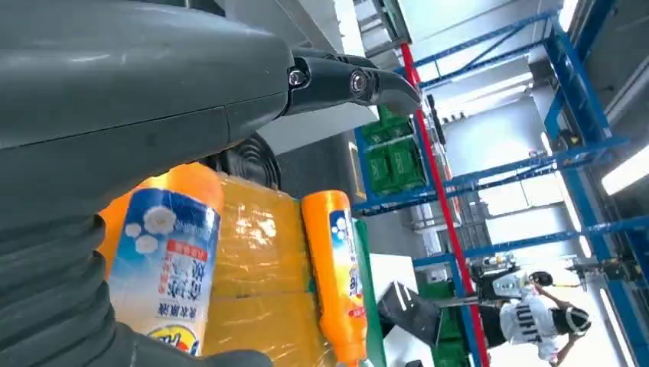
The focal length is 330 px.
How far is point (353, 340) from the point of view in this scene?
0.492 m

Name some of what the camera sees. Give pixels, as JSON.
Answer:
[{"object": "person", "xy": [529, 321]}]
